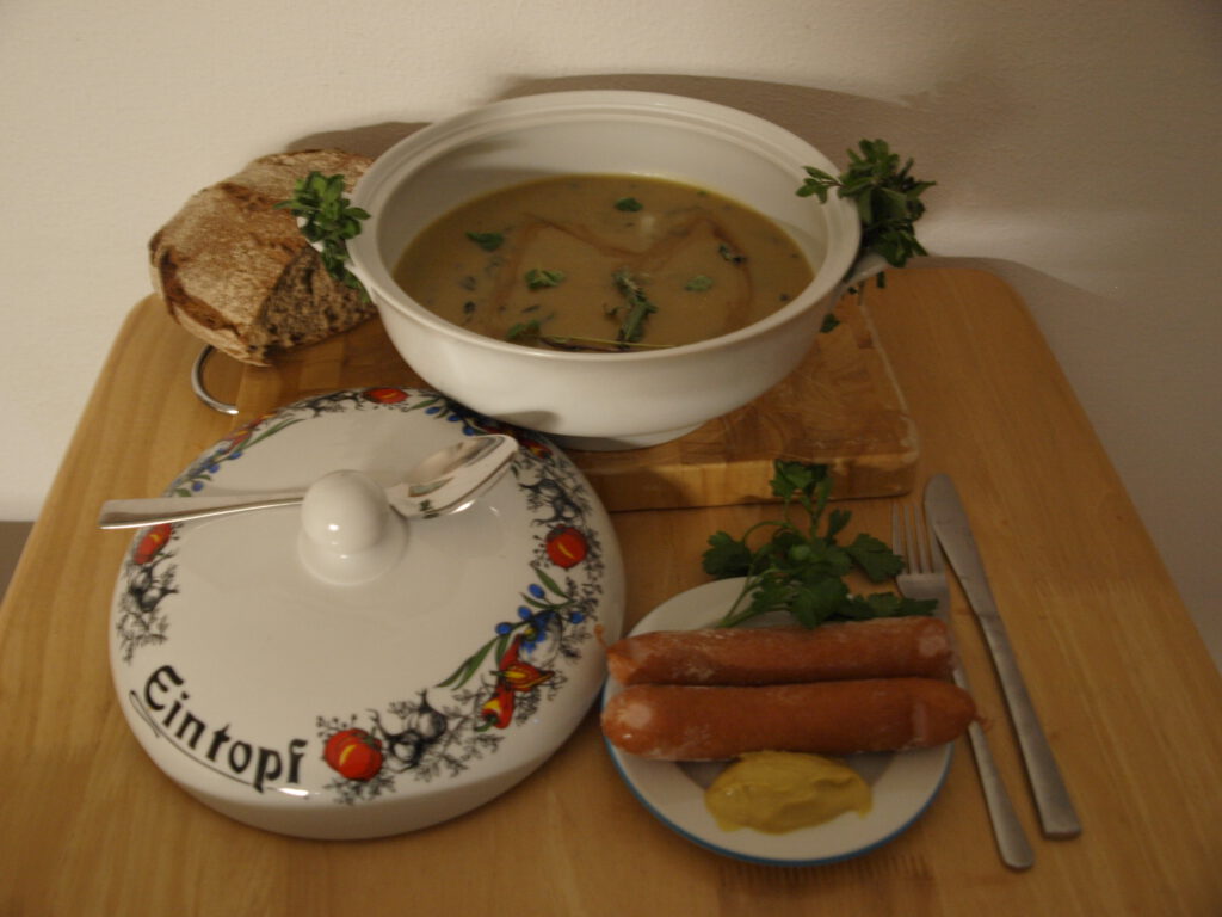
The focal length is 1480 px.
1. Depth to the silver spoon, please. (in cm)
about 64.2 cm
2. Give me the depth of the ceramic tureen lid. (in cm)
about 60.3 cm
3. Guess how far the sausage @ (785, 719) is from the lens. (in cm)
about 61.1 cm
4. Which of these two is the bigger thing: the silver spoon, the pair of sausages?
the silver spoon
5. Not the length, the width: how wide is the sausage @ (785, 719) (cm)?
about 2.6 cm
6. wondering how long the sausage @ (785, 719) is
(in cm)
about 15.3 cm
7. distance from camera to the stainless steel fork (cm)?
about 69.6 cm
